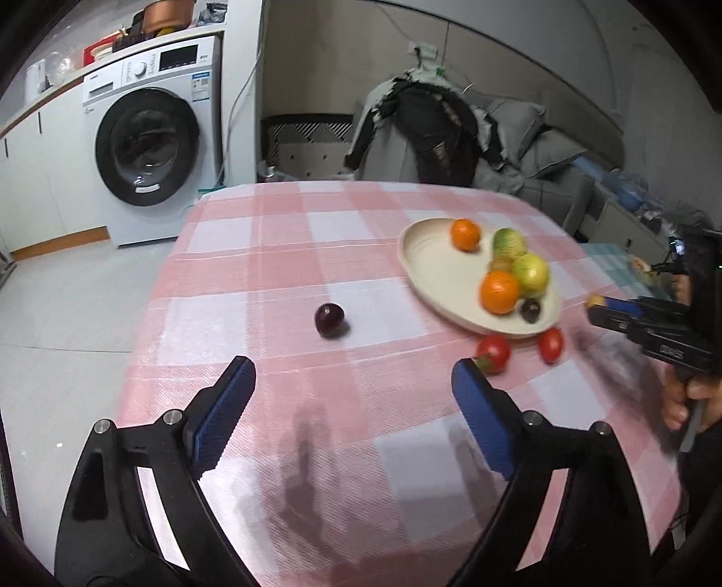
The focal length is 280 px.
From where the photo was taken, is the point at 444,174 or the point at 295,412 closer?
the point at 295,412

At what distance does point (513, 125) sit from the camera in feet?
3.64

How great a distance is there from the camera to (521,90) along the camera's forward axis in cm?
137.1

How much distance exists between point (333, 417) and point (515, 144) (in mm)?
1526

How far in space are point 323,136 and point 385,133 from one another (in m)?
0.59

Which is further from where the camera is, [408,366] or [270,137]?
[270,137]

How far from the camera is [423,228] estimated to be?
330 mm

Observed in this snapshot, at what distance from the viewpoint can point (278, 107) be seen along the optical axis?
1.27 meters

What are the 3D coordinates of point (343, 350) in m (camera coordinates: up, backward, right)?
(-0.052, -0.210, -0.007)

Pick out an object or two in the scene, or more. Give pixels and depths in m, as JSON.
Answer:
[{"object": "washing machine", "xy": [149, 145], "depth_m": 0.869}, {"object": "plate", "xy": [429, 258], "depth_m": 0.308}, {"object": "tomatoes", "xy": [494, 352], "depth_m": 0.188}, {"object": "dark plum", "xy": [330, 320], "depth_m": 0.210}]

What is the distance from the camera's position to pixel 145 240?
38.74 inches

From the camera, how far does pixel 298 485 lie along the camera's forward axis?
0.13 m

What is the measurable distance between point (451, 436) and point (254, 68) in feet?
3.67

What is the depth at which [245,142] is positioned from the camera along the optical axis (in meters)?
0.91

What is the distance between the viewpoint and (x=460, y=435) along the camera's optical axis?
0.16m

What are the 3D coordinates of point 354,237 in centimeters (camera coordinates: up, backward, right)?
(5.5, -33.5, 0.2)

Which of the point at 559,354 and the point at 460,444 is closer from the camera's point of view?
the point at 460,444

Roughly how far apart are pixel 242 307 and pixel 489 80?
2.02 metres
